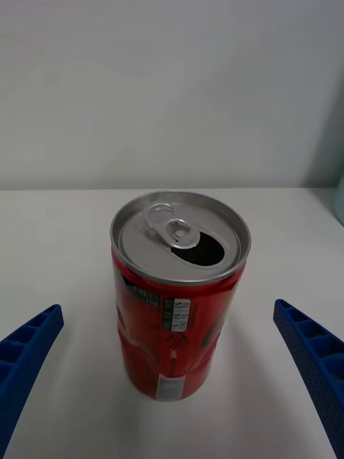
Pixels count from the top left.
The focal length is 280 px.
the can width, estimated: 46 millimeters
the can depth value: 92 millimeters
